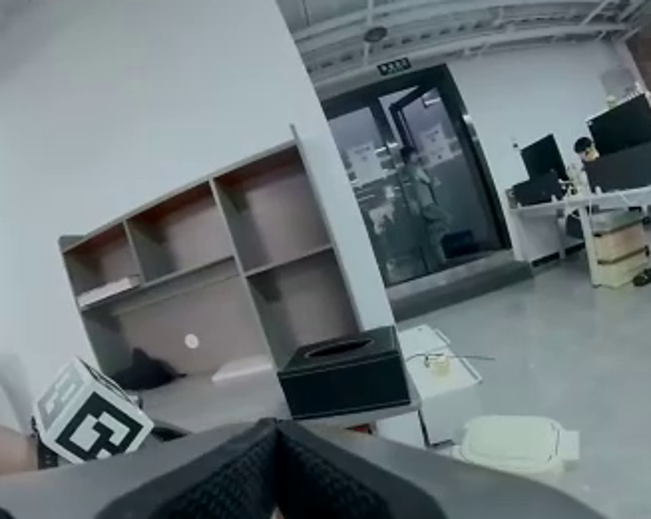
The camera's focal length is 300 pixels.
Prompt: What depth does the camera see the spot at x=327, y=2 at? Round it.
Response: 215 cm.

Prompt: Range to the spot at x=399, y=323? Round it.
Response: 329 cm.

Prompt: What distance separates the spot at x=112, y=120 from the camera? Round it.
Response: 91 cm.

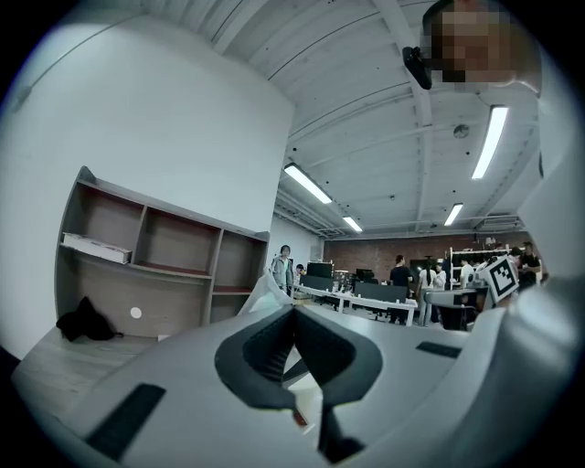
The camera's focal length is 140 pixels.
Prompt: What depth does the camera see the spot at x=330, y=306 at? Round it.
Response: 415 cm.

Prompt: Range to the spot at x=312, y=110? Round it.
Response: 134 cm.

Prompt: What distance separates the spot at x=397, y=222 from the camera? Round it.
Response: 373 cm.

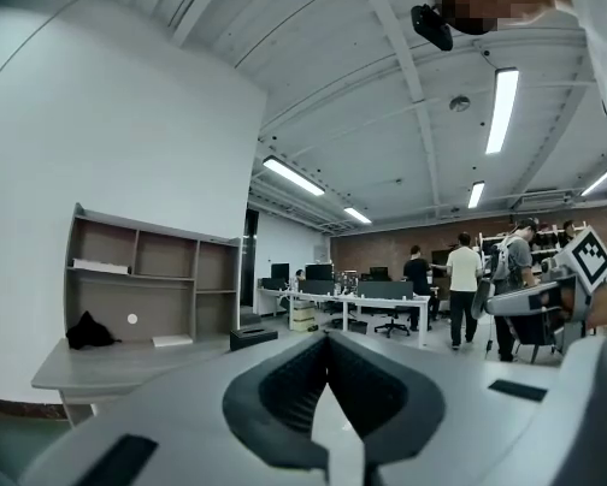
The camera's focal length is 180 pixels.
Prompt: What depth does the camera see the spot at x=328, y=403 at? Round it.
Response: 129 cm.

Prompt: Range to the spot at x=177, y=303? Round it.
Response: 92 cm.

Prompt: What distance separates the spot at x=183, y=312 from the camera? Round it.
Response: 93 cm.

